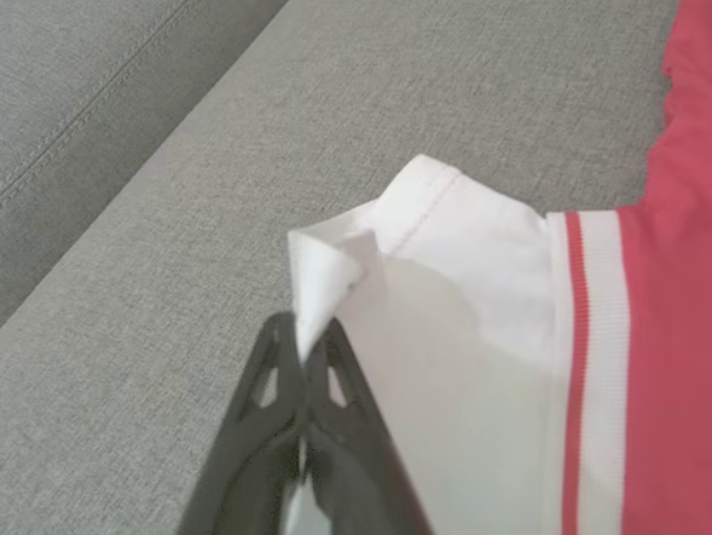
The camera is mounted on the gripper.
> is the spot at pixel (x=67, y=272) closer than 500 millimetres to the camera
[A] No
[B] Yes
B
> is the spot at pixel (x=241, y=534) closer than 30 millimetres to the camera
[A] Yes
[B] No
B
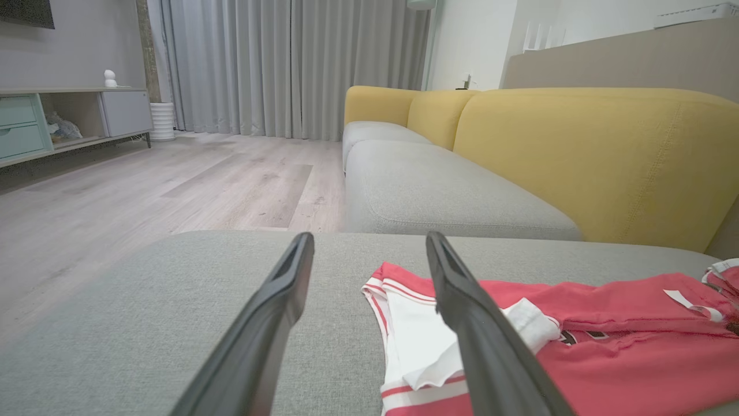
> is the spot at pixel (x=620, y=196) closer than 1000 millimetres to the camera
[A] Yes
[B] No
A
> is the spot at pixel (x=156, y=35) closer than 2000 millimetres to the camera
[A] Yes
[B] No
B
